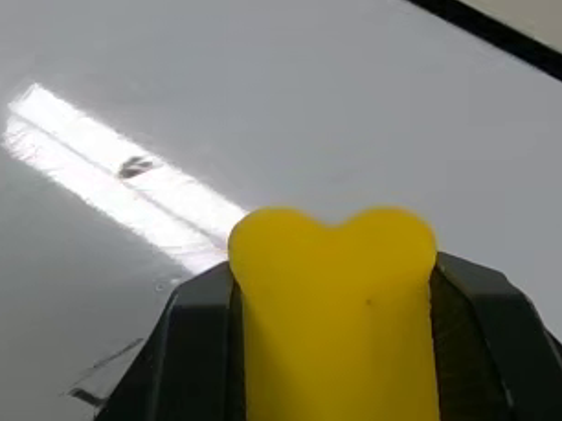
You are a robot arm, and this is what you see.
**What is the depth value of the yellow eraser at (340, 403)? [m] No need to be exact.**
0.09 meters

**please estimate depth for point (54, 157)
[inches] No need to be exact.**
5 inches

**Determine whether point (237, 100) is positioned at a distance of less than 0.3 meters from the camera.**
yes

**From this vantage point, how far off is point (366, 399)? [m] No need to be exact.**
0.09 meters

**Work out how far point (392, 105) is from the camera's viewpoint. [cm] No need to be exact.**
13 centimeters

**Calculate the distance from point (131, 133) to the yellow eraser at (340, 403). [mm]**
69 millimeters

